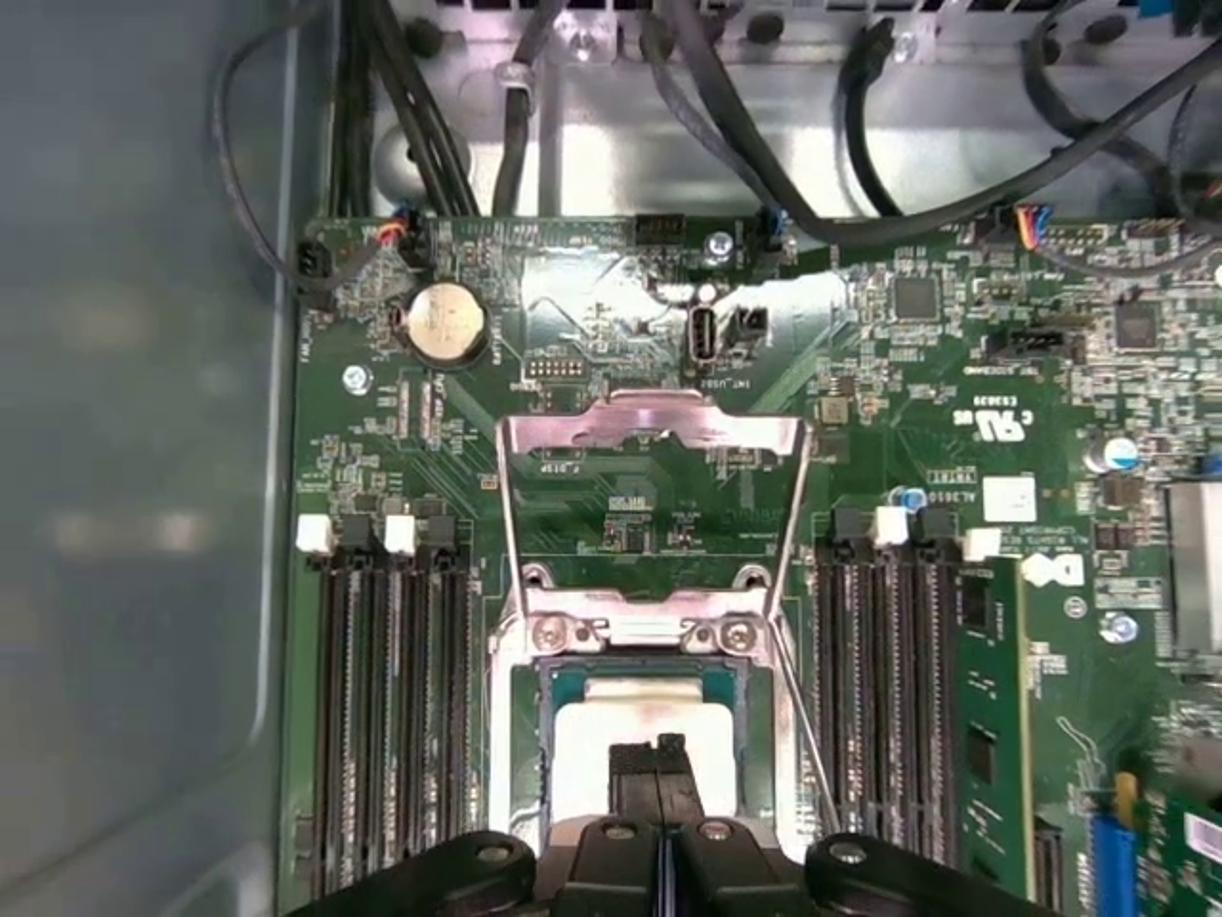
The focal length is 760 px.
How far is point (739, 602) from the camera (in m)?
0.19
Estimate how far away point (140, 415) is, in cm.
13.7
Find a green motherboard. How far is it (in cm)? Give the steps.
Pixel: (940, 428)
Edge pixels: (291, 560), (1168, 568)
Apparent size = sqrt((1168 - 291)**2 + (568 - 560)**2) = 877 px
Real size ~ 22.4 cm
Distance from the camera = focal length * real size / apparent size = 760 * 22.4 / 877 = 19.4 cm
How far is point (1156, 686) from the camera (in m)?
0.19
